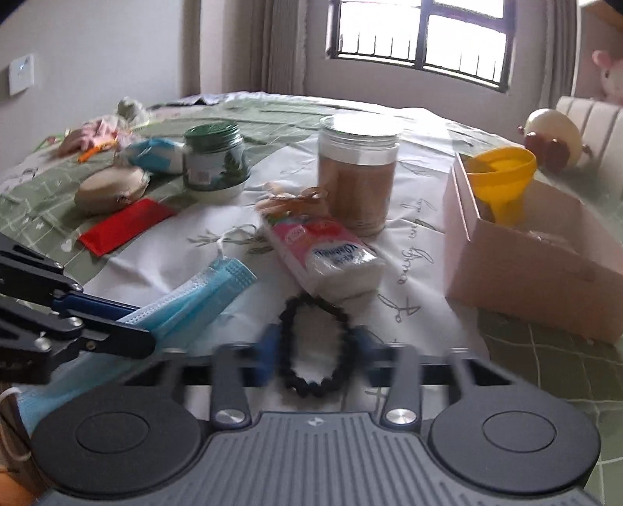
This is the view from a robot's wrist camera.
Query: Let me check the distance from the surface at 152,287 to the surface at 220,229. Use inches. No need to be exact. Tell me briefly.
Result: I get 4 inches.
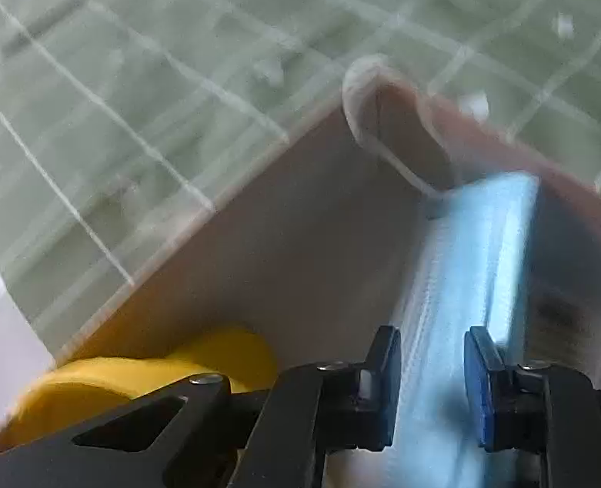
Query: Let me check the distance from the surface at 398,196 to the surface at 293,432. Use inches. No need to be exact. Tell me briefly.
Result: I get 6 inches.
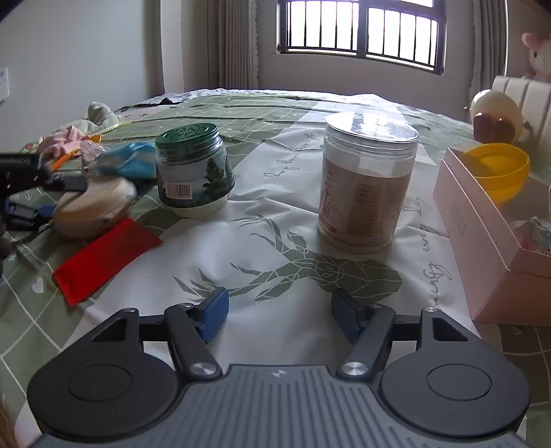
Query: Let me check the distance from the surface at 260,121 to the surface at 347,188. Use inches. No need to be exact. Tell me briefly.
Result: I get 18 inches.
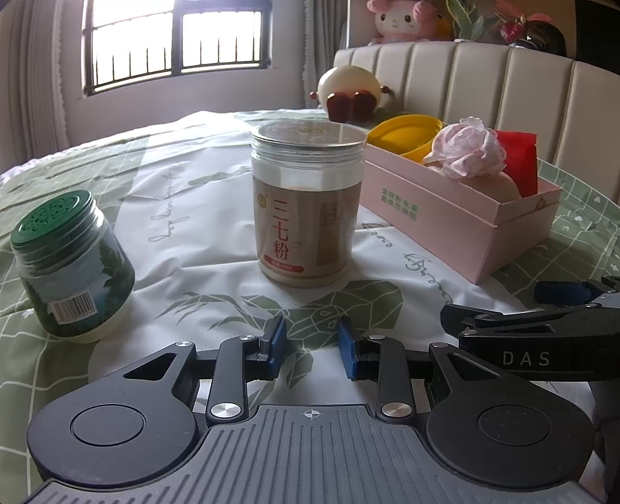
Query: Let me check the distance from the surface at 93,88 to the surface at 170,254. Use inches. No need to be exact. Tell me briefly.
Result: I get 85 inches.
